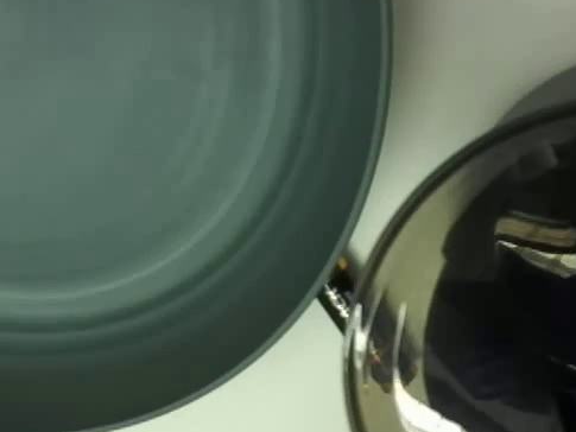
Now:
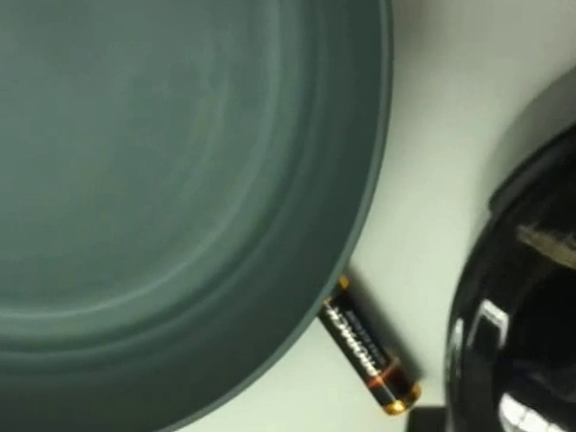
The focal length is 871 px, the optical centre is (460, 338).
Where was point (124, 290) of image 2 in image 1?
[126, 272]
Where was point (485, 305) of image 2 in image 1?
moved
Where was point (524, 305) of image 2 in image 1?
moved
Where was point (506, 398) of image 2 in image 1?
moved
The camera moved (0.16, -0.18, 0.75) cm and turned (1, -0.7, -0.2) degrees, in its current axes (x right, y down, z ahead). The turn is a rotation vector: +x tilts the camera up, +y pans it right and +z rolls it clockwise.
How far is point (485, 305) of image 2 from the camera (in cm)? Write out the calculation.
Same point in image 1: it moved, so can't triangulate
Estimated depth ≈ 16.8 cm
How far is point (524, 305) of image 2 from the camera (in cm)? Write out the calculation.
Same point in image 1: it moved, so can't triangulate
Estimated depth ≈ 16.6 cm
